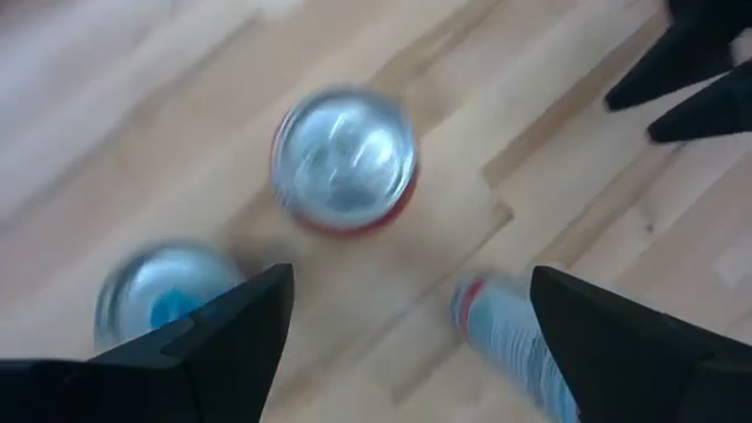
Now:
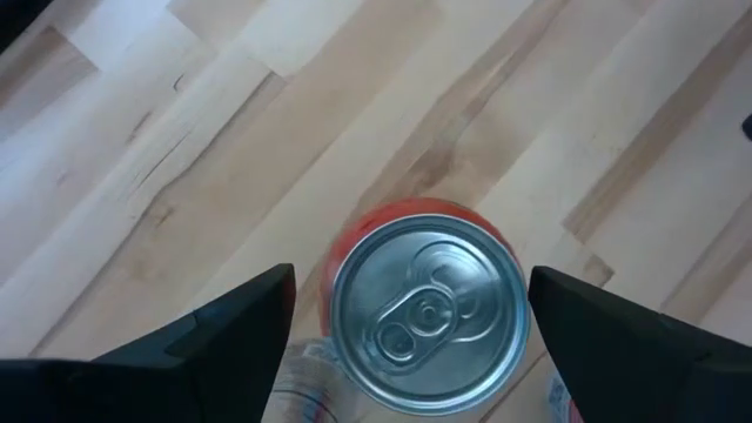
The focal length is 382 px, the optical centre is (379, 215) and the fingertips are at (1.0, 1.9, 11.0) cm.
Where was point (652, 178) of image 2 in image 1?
[553, 146]
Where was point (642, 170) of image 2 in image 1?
[546, 139]
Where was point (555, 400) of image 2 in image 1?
[451, 307]
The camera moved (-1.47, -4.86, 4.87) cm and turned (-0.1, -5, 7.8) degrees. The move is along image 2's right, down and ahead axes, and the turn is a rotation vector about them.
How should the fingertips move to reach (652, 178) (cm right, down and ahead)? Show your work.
Same point in image 1: (553, 146)
Lens distortion: small
Corrected for the turn = (553, 146) rotated by (0.1, 5, -7.8) degrees = (583, 116)
Disparity in x = 583 − 652 = -69 px
Pixels from centre = 583 − 379 = 204 px
Depth = (focal length × move right − pixels from centre × move ahead) ÷ disparity = (382 × (-1.47) − 204 × 4.87) ÷ (-69) = (-561.54 − 993.48) ÷ (-69) = -1555.02 ÷ (-69) = 22.5 cm
Right of the camera ≈ 16.3 cm
Down from the camera ≈ -2.2 cm
From the fingertips = (right, down, depth) − fingertips = (16.3, -2.2, 22.5) − (1.0, 1.9, 11.0) = (15.3, -4.1, 11.5) cm
Between the fingers? no
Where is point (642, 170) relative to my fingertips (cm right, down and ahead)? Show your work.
Same point in image 1: (546, 139)
Lens distortion: small
Corrected for the turn = (546, 139) rotated by (0.1, 5, -7.8) degrees = (575, 110)
Disparity in x = 575 − 642 = -67 px
Pixels from centre = 575 − 379 = 196 px
Depth = (focal length × move right − pixels from centre × move ahead) ÷ disparity = (382 × (-1.47) − 196 × 4.87) ÷ (-67) = (-561.54 − 954.52) ÷ (-67) = -1516.06 ÷ (-67) = 22.6 cm
Right of the camera ≈ 15.7 cm
Down from the camera ≈ -2.7 cm
From the fingertips = (right, down, depth) − fingertips = (15.7, -2.7, 22.6) − (1.0, 1.9, 11.0) = (14.7, -4.6, 11.6) cm
Between the fingers? no
